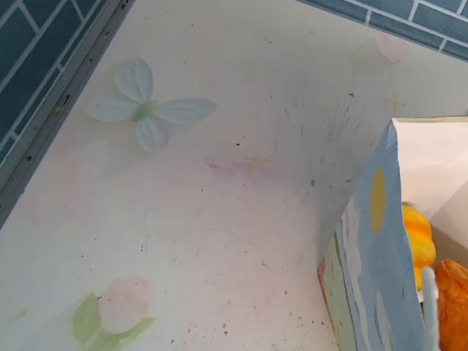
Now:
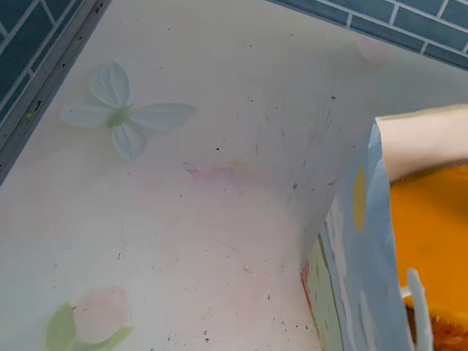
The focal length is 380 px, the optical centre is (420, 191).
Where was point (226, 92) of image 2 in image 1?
[246, 87]
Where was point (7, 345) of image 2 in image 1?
[36, 331]
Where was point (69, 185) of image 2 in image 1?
[95, 178]
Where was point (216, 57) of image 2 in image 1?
[237, 53]
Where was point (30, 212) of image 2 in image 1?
[58, 203]
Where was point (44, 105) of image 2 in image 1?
[72, 99]
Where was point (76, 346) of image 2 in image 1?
[100, 335]
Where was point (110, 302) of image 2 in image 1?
[133, 293]
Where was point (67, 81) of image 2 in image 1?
[95, 76]
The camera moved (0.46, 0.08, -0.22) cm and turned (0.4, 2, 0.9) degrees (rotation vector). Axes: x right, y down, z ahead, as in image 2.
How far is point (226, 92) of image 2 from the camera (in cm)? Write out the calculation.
Match in image 1: (246, 87)
Lens distortion: small, but non-square pixels can throw off triangulation
Depth by eye ≈ 46.0 cm
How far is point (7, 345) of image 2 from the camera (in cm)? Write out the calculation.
Match in image 1: (36, 331)
Lens distortion: small, but non-square pixels can throw off triangulation
Depth by eye ≈ 30.1 cm
